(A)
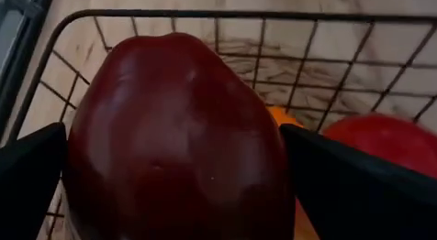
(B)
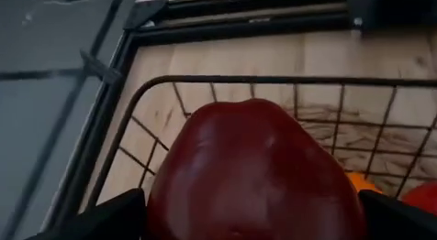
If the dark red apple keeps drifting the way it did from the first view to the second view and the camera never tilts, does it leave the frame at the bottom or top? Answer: Bottom.
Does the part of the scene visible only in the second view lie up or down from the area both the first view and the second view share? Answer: Up.
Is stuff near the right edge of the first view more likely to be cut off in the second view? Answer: Yes.
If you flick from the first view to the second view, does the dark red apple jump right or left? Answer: Right.
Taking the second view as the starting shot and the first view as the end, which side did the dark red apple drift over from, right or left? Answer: Right.
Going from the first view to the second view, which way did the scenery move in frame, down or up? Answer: Down.
